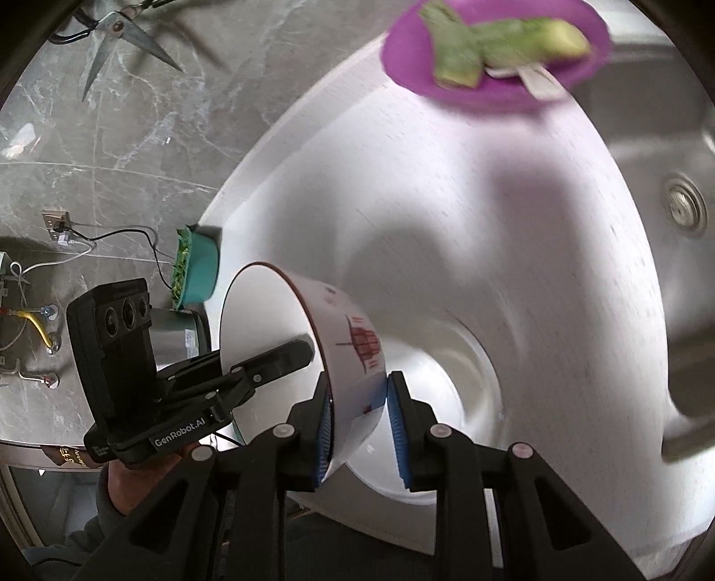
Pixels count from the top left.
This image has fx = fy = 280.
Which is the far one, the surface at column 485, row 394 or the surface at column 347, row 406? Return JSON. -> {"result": "surface at column 485, row 394"}
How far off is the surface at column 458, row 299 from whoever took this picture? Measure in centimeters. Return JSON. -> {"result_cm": 20.3}
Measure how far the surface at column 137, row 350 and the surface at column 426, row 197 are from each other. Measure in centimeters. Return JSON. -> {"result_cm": 26.4}
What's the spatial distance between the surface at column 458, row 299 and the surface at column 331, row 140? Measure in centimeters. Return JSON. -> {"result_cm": 26.9}
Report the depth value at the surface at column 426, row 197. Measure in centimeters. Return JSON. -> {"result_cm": 22.3}
